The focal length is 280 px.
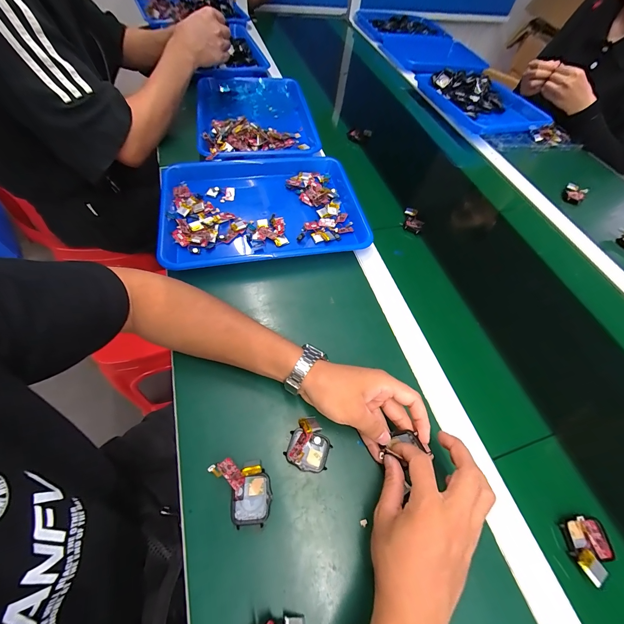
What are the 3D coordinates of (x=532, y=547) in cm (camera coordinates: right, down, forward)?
(24.2, 25.9, 31.0)

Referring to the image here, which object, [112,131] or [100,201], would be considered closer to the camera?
[112,131]

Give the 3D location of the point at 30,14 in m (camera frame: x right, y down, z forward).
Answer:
(-0.391, -0.413, 0.392)

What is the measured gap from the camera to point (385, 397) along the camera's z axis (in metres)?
0.29

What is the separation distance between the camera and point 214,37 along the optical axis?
21.89 inches

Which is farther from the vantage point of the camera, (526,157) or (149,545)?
(526,157)

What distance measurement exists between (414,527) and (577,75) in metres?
1.00

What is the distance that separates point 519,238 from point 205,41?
1076 mm

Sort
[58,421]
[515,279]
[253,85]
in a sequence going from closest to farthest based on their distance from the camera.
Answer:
[58,421] < [253,85] < [515,279]

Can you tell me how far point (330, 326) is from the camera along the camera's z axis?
403mm

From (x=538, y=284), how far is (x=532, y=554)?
0.99 meters

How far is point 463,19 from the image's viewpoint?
4.893ft

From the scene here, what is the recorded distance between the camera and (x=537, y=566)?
296 mm

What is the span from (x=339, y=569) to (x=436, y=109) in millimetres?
964

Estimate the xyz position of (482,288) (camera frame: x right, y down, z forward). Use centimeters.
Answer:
(70.6, -9.6, 116.8)

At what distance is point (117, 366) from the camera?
2.197 ft

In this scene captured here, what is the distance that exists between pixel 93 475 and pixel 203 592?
154mm

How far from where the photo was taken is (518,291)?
107.1 centimetres

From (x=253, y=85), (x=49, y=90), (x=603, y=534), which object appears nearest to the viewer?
(x=603, y=534)

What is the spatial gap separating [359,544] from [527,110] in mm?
1022

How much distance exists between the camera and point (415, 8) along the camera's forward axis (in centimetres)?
136.0

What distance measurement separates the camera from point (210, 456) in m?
0.30

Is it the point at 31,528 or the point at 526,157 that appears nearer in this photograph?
the point at 31,528
